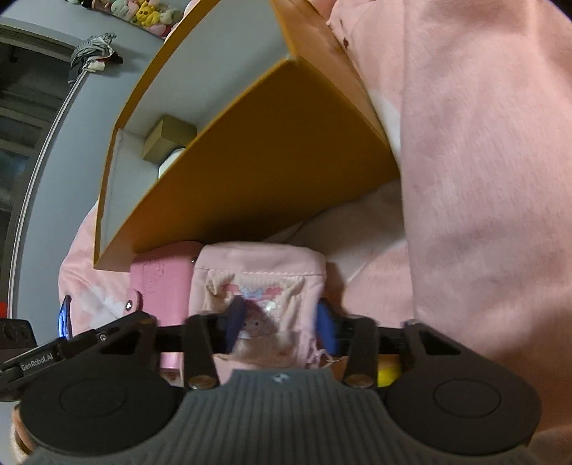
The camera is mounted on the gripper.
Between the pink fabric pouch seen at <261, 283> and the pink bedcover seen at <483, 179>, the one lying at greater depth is the pink fabric pouch.
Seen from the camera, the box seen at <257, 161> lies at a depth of 12.7 cm.
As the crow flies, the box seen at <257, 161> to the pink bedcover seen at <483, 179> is 9.9 cm.
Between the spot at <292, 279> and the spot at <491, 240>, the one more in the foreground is the spot at <491, 240>.
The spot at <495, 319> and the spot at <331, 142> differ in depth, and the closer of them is the spot at <495, 319>.
